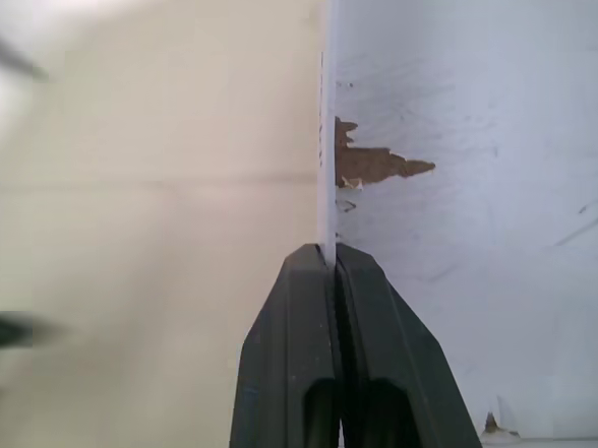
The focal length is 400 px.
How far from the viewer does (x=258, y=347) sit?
6.3 cm

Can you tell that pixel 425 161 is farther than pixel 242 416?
Yes

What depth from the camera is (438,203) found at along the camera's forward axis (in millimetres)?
141

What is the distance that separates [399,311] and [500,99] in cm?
12.3

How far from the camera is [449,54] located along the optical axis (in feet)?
0.511

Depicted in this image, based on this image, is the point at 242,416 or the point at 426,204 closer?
the point at 242,416

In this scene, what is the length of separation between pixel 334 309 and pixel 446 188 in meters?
0.088

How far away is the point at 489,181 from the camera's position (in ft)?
0.470

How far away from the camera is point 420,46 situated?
0.509 feet

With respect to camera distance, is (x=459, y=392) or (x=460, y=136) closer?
(x=459, y=392)

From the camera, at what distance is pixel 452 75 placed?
153 mm

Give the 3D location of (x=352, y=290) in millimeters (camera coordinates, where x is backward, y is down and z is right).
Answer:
(-72, 12, 10)

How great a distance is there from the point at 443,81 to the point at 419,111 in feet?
0.051

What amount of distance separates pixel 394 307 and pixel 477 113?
0.112 m

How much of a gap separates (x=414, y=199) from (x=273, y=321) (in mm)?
91

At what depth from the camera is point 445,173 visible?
144 millimetres

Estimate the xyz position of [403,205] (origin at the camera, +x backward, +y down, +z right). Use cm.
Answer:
(-14.0, -0.6, 3.6)

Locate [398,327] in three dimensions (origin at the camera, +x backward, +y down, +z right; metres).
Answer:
(-0.066, 0.017, 0.016)

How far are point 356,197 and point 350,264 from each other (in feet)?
0.201

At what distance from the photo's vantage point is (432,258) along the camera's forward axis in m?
0.136

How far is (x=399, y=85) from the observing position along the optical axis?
15.1 cm
